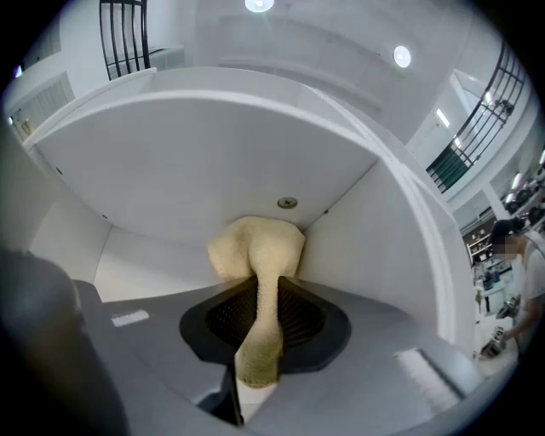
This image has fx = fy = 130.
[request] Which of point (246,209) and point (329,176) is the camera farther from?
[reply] Point (246,209)
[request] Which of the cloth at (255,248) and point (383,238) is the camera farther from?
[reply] The cloth at (255,248)
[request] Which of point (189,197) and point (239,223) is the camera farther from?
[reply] Point (239,223)
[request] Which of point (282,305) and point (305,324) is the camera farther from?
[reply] Point (282,305)
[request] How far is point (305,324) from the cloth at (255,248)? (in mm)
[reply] 69 mm
